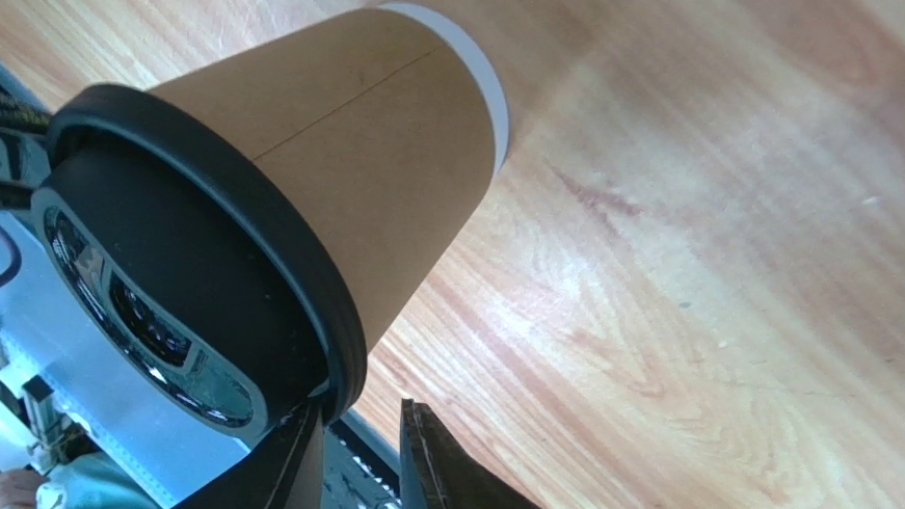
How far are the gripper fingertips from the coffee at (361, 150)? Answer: Straight-line range from the fingertips to the coffee at (361, 150): 2.2 in.
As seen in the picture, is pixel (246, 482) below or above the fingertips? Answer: In the picture, pixel (246, 482) is below the fingertips.
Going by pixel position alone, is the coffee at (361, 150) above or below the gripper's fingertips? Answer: The coffee at (361, 150) appears above the gripper's fingertips in the 2D image.
